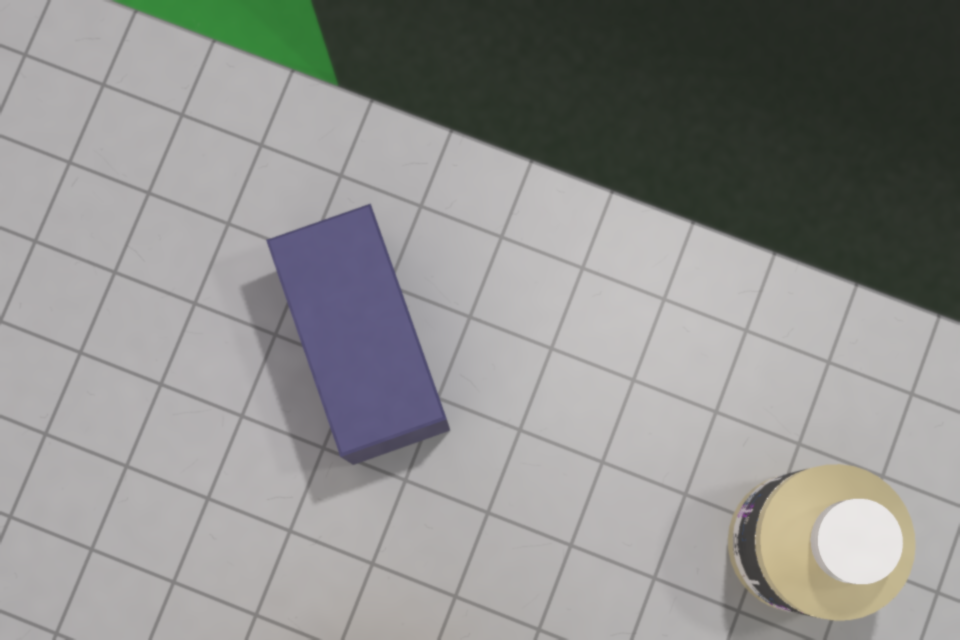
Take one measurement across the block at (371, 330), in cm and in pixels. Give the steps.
Actual span ~ 4.4 cm
Edges: (305, 353), (410, 317)
Apparent span = sqrt((410 - 305)**2 + (353 - 317)**2) = 111 px
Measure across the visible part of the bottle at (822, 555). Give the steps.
Actual span ~ 5.7 cm
Edges: (822, 465), (822, 618)
Apparent span = 618 - 465 = 153 px
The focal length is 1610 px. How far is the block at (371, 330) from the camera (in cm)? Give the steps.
Depth = focal length * actual span / apparent span = 1610 * 4.4 / 111 = 63.8 cm
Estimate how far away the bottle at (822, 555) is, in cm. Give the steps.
Depth = focal length * actual span / apparent span = 1610 * 5.7 / 153 = 60.0 cm
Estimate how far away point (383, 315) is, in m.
0.640
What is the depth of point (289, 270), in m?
0.643
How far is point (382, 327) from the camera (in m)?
0.639
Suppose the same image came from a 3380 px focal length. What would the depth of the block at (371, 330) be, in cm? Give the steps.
Depth = focal length * actual span / apparent span = 3380 * 4.4 / 111 = 134.0 cm
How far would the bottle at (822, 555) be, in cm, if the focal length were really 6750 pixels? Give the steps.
Depth = focal length * actual span / apparent span = 6750 * 5.7 / 153 = 251.5 cm
